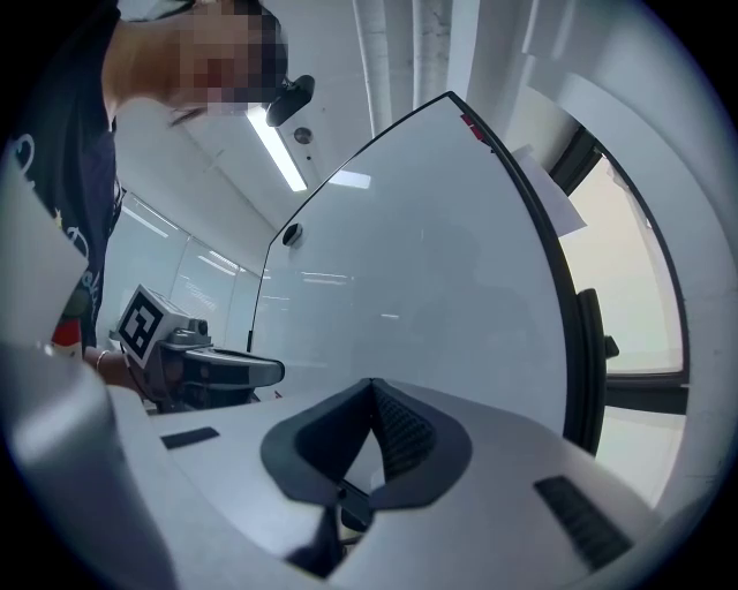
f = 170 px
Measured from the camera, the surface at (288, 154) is 1.38 m away.
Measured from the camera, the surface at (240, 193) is 2.35 m away.
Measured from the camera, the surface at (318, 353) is 0.38 m away.
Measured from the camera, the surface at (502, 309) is 0.17 m away.
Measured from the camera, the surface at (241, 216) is 2.53 m away.
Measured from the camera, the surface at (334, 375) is 0.33 m away.
